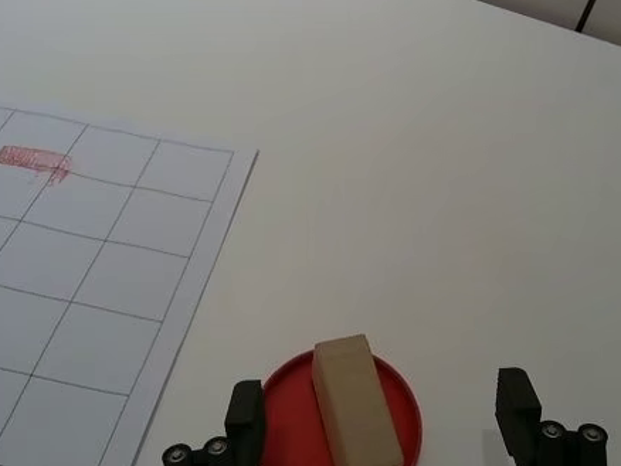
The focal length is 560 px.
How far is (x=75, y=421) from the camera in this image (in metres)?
0.216

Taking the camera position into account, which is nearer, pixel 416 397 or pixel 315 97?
pixel 416 397

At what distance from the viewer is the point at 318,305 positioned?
0.250 metres

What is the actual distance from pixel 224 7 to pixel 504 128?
19.2 centimetres

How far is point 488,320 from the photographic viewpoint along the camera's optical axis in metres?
0.248

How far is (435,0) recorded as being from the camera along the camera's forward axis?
379 millimetres

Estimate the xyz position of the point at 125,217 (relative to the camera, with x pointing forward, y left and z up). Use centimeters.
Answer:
(27.1, 8.6, 0.7)

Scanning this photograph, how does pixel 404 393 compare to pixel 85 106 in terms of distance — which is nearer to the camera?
pixel 404 393

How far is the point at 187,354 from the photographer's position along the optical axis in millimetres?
234

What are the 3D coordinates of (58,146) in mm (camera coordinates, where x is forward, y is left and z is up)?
(294, 126, 43)

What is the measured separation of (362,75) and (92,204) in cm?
16.7

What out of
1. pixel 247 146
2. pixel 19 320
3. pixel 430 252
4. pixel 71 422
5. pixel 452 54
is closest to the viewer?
pixel 71 422

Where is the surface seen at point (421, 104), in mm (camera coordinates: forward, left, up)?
(323, -65, 75)

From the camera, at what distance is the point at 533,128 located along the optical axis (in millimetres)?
316

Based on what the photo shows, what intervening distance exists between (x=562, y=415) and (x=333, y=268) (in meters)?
0.118

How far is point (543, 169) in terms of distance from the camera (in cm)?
29.9

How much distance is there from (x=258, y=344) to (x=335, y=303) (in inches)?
1.52

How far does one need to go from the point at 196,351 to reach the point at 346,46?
21.3cm

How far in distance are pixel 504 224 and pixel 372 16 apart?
0.568 feet

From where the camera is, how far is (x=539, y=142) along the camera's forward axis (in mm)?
310

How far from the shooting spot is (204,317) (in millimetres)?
244

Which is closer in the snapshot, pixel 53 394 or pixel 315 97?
pixel 53 394

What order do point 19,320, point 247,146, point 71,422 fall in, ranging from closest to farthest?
point 71,422 → point 19,320 → point 247,146
